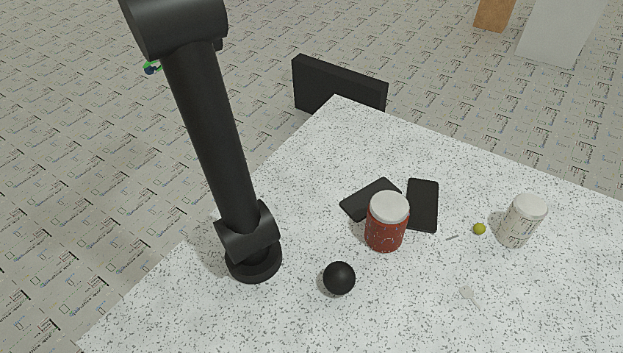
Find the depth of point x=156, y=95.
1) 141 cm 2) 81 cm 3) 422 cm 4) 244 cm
4)
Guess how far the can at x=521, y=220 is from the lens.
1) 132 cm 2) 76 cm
2)
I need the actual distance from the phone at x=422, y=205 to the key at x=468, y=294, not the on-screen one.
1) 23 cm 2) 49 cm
1)
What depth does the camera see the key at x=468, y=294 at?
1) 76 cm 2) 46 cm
1)
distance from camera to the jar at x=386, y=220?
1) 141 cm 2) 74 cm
2)
